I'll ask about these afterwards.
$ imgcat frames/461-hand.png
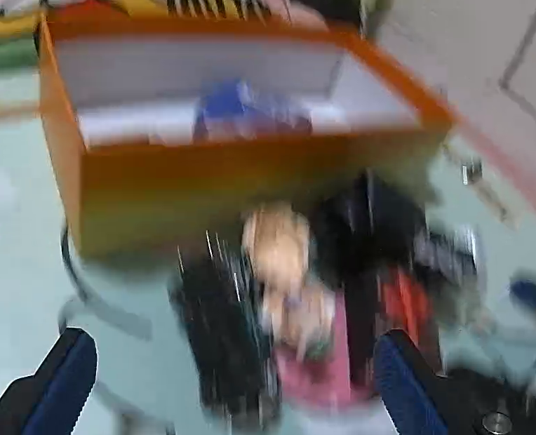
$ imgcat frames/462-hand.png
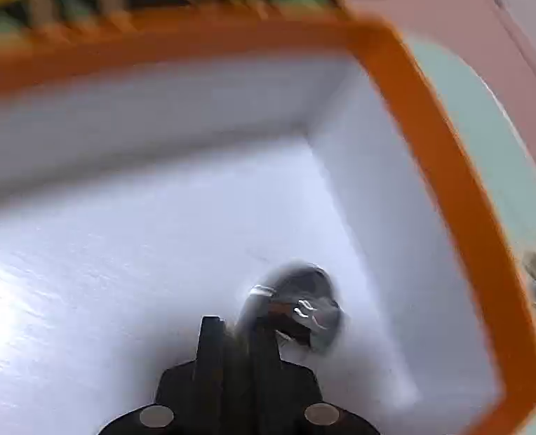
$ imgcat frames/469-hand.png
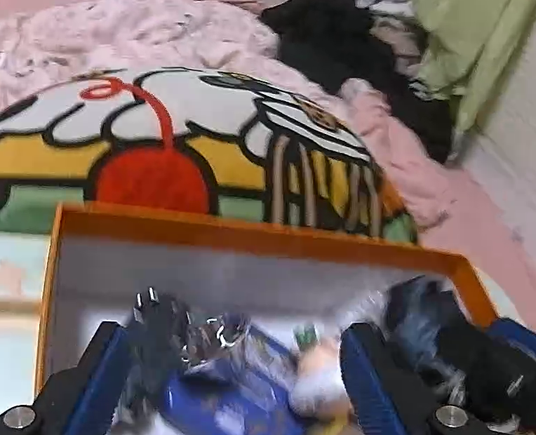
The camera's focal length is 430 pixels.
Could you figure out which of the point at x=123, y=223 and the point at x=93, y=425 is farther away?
the point at x=123, y=223
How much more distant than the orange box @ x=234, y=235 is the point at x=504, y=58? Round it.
0.73 meters
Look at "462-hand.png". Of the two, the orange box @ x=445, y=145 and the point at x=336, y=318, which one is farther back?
the point at x=336, y=318
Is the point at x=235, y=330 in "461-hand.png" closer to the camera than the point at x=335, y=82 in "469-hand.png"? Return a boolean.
true
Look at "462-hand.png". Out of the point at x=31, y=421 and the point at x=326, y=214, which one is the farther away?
the point at x=326, y=214
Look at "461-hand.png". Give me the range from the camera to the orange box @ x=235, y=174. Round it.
0.19 meters
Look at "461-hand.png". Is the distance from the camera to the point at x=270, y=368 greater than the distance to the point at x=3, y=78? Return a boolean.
false
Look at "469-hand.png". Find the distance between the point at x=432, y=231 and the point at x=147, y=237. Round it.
0.73 meters
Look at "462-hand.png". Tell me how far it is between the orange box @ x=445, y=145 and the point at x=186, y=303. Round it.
0.09 meters
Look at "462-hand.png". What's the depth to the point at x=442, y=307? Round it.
0.13 meters
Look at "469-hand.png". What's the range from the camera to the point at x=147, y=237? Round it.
0.18 meters
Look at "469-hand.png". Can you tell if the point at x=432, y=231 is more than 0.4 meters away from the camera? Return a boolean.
true
